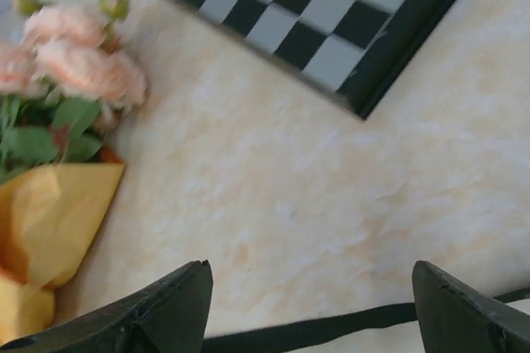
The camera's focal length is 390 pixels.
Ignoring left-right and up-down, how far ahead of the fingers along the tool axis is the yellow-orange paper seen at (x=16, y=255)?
108 mm
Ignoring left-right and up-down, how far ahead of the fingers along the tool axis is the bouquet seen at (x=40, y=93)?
247 mm
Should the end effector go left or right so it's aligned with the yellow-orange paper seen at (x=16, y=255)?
left
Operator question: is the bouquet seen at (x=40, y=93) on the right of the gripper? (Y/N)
N
